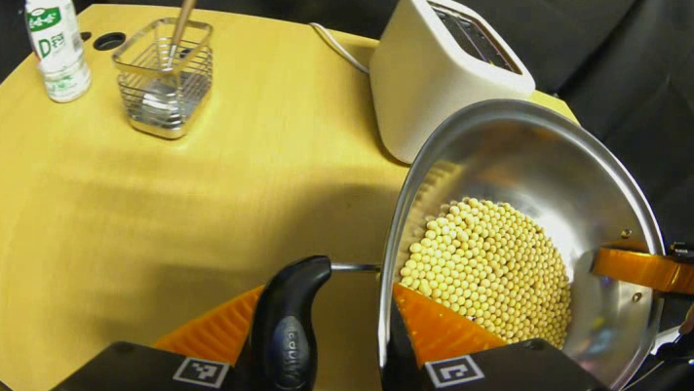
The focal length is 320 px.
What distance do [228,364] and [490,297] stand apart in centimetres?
17.1

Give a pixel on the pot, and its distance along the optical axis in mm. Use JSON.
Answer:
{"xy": [533, 178], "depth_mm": 223}

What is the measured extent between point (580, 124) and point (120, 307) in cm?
125.9

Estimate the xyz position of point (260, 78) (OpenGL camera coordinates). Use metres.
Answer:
(-0.117, 0.178, -0.384)

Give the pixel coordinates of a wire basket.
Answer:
(165,76)

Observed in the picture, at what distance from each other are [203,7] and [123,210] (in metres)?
0.517

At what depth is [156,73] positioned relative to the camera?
0.696ft

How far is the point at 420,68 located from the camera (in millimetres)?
290

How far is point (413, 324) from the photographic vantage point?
10.5 cm

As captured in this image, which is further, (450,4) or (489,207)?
(450,4)

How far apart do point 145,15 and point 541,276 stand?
700 millimetres

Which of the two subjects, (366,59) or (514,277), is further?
(366,59)

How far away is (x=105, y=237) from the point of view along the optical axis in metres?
0.218

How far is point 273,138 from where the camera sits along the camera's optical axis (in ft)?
1.111

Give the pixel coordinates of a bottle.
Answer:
(54, 37)

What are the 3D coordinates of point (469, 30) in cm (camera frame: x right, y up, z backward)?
(16.1, 22.9, -32.2)

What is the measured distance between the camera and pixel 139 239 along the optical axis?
232mm

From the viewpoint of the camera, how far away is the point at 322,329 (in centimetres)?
24.6

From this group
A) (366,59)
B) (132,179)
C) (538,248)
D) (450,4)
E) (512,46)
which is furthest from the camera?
(512,46)

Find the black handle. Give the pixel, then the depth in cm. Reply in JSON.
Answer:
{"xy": [288, 344], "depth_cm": 9.5}

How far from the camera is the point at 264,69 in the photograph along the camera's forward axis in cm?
39.5
